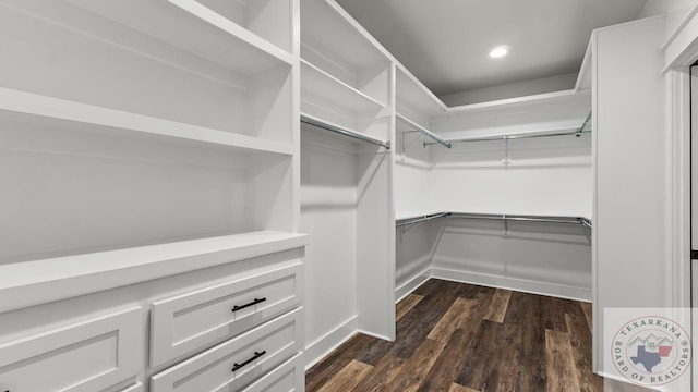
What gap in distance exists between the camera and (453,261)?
4.02 m

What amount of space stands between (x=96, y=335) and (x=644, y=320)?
264cm

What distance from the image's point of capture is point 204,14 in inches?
41.5

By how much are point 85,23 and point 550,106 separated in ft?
12.7

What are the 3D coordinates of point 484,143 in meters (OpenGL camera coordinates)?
(1.62, 0.63, -3.76)

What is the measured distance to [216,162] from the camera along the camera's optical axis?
1.36m

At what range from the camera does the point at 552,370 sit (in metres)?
2.00

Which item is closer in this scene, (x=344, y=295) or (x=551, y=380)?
(x=551, y=380)

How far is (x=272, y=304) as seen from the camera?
1.20 meters

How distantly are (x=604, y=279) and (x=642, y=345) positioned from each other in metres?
0.44

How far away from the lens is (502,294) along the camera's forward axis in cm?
348

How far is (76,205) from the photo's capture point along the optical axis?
0.98m

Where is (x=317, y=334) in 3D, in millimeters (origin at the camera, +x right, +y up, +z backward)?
(-209, -936, -2127)

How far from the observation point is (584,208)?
330 cm

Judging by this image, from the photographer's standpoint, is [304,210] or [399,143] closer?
[304,210]

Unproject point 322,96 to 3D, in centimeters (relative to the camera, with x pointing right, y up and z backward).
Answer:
(-18, 66, -210)

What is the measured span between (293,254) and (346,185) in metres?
1.14

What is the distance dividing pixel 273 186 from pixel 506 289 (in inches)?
130

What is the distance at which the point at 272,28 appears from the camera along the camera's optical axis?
1452 millimetres

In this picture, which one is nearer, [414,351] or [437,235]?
[414,351]

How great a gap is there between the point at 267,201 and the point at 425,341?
171cm

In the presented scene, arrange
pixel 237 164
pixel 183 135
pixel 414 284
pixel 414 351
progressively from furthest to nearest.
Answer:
pixel 414 284 → pixel 414 351 → pixel 237 164 → pixel 183 135

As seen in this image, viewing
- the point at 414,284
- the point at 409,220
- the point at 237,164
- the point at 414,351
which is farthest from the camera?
the point at 414,284
